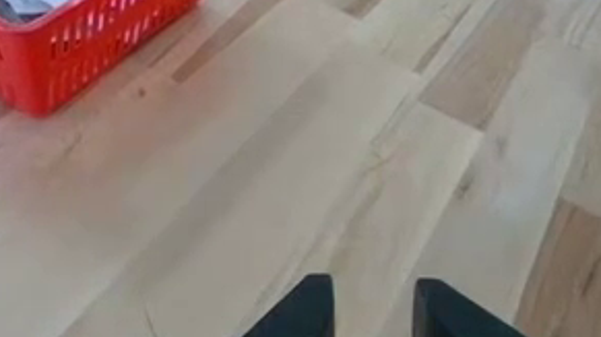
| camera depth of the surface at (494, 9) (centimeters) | 41.9 |
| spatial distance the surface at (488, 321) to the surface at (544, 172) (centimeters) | 25.4 |
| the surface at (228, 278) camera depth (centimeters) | 25.0 |
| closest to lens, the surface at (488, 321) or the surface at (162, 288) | surface at (488, 321) |
